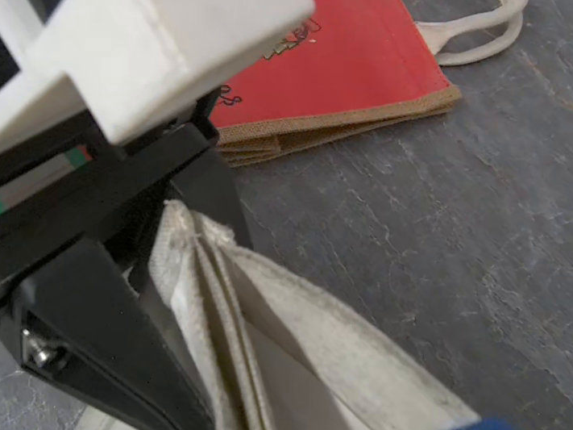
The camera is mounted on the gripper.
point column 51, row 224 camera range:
13.4 centimeters.
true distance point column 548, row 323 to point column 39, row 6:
39.6 centimeters.
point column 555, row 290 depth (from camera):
41.2 centimeters.
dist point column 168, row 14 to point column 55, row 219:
8.3 centimeters.
